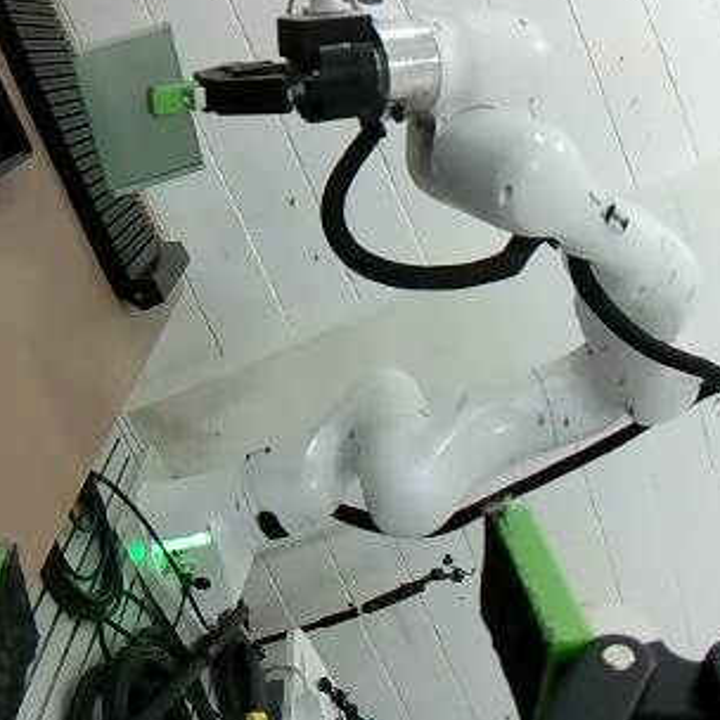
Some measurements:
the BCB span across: 7.6 cm.
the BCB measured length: 11.5 cm.
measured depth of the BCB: 62.5 cm.
